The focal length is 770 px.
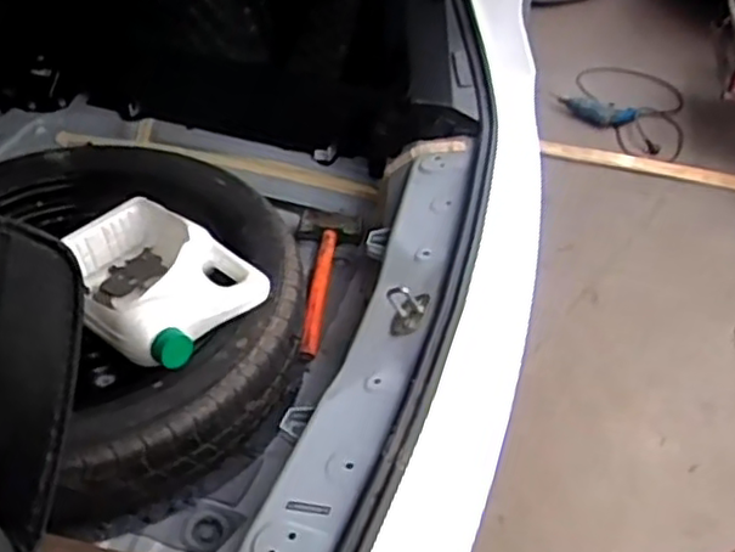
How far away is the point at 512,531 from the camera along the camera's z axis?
1594 mm

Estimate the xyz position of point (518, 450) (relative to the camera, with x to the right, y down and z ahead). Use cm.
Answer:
(33.7, 39.1, 174.9)

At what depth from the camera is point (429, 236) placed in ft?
3.60

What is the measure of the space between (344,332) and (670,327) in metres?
1.25

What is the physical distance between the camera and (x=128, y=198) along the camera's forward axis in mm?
1166

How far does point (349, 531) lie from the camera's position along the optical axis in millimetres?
743

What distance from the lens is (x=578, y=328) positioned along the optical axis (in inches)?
81.75

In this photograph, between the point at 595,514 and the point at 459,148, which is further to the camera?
the point at 595,514

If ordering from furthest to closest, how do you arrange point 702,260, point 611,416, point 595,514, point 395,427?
point 702,260
point 611,416
point 595,514
point 395,427

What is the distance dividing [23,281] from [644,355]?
5.727 feet

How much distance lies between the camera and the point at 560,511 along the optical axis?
1637mm

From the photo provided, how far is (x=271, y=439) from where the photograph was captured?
3.442 feet

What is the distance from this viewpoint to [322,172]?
147.0 cm

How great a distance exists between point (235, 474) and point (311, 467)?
223 mm

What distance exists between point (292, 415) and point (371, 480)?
7.32 inches

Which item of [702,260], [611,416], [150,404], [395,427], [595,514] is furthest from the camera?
[702,260]

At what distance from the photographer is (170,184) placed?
117.6cm

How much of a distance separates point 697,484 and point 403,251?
3.333 feet

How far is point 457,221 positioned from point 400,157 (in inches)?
10.46

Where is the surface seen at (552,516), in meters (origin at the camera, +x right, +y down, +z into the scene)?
(0.384, 0.500, 1.630)

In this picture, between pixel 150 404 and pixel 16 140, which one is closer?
pixel 150 404

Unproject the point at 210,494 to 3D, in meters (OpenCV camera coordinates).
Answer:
(-0.204, 0.284, 0.991)

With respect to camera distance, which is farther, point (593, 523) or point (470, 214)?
point (593, 523)
